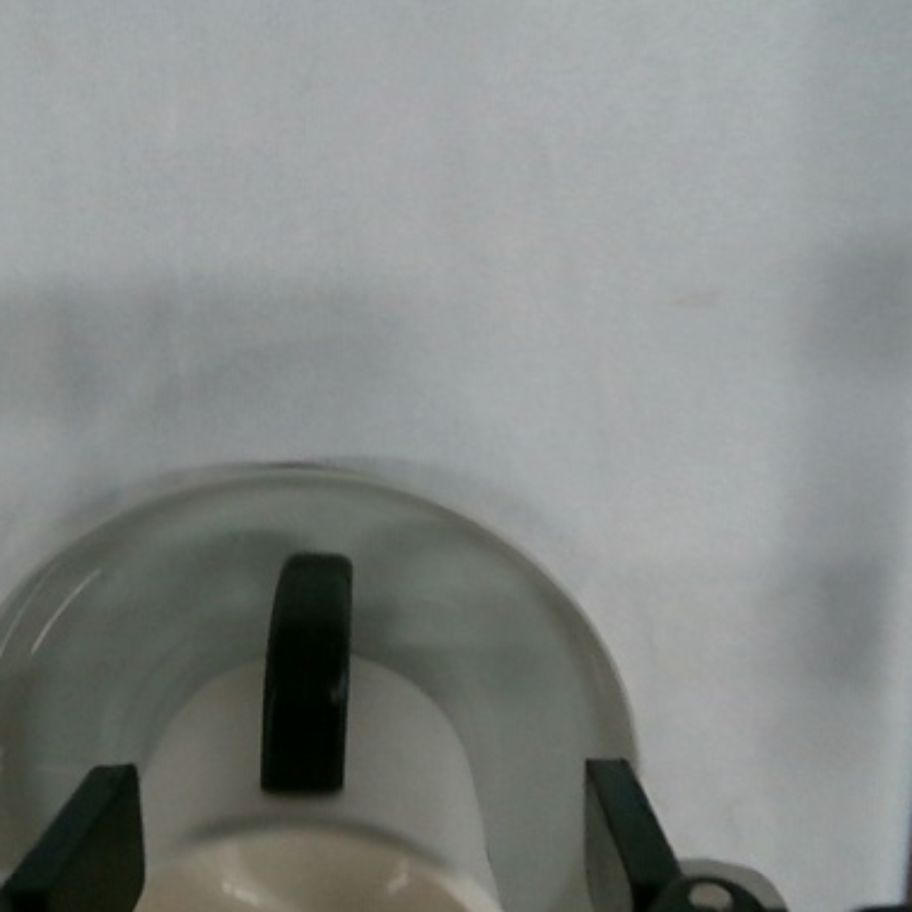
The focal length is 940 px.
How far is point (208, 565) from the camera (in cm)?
24.0
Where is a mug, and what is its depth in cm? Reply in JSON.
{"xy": [348, 896], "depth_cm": 20.7}
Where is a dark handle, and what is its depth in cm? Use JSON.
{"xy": [307, 667], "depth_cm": 18.6}
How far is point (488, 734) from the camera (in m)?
0.250
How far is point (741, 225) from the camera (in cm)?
22.9
